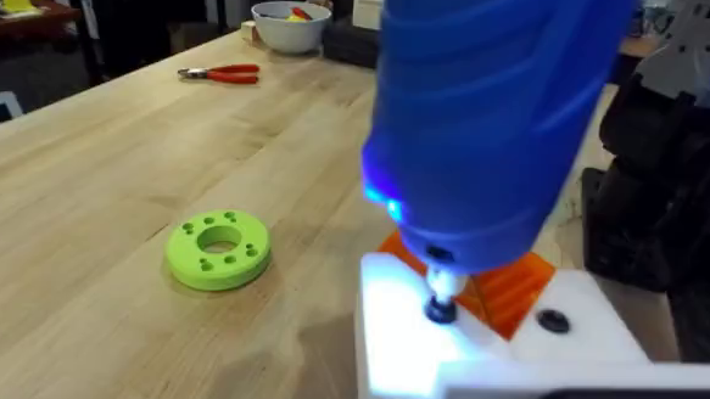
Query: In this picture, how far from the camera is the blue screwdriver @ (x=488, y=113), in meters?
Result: ~0.098 meters
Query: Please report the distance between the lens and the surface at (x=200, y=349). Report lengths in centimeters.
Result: ~31.6 centimeters
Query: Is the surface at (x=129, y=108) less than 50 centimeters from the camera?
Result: no
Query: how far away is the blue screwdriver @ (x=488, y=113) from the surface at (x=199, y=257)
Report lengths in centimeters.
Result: ~31.6 centimeters
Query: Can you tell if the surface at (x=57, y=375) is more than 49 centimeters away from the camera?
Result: no
